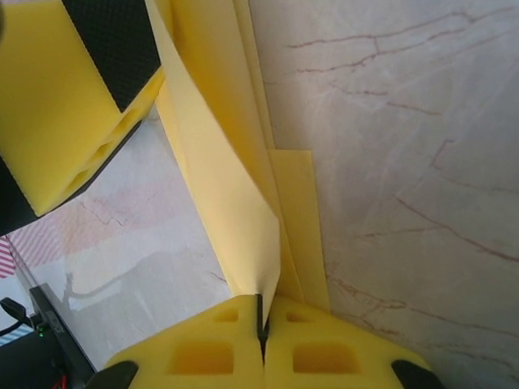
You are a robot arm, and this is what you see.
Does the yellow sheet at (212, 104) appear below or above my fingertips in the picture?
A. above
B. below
A.
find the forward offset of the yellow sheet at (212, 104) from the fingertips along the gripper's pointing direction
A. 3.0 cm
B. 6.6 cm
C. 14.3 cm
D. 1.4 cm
D.
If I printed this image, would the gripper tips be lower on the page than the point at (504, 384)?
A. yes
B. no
B.
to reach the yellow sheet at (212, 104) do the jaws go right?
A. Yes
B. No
B.
